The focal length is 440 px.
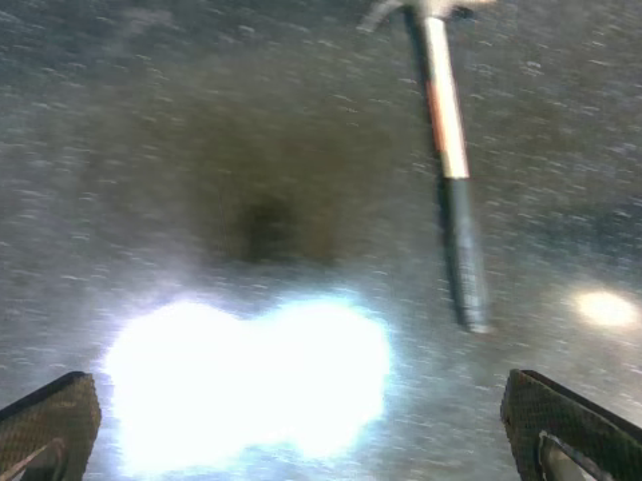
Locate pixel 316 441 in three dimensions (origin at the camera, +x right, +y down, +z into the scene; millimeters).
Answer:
(-3, 103, 222)

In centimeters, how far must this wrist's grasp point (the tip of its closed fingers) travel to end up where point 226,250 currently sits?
12.7

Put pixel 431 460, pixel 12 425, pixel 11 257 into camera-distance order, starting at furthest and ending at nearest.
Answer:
pixel 431 460, pixel 11 257, pixel 12 425

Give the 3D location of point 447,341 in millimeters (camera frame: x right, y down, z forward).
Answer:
(65, 52, 228)

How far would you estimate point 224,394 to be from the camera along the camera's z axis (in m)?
0.217

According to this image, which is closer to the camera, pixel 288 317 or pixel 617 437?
pixel 617 437

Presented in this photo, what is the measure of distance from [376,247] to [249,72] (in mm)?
108

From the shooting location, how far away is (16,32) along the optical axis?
20.3cm

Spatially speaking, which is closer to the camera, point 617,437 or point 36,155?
point 617,437

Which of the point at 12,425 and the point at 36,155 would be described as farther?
the point at 36,155

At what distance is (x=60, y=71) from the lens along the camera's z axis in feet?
0.676

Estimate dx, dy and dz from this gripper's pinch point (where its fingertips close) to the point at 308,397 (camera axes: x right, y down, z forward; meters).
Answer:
(-0.002, 0.048, 0.122)

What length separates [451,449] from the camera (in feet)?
0.752

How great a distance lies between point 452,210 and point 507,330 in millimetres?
69

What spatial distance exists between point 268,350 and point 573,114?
20.0 centimetres

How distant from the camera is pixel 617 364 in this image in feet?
0.779

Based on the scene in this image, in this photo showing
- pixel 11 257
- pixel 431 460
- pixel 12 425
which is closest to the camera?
pixel 12 425

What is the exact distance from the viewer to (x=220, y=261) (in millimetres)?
216

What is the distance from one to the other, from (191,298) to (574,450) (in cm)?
17.5

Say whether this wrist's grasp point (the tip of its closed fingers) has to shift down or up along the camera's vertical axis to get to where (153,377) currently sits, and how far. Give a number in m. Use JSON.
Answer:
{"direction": "down", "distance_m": 0.037}

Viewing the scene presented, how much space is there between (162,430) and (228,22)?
206mm

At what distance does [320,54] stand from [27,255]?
0.175m

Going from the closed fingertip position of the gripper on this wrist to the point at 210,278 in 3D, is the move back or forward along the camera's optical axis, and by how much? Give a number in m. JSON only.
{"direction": "forward", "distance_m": 0.116}

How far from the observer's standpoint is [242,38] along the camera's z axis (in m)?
0.215

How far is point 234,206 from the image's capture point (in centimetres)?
21.6

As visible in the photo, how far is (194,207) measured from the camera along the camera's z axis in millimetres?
214

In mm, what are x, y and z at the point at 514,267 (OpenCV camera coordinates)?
(100, 14, 231)
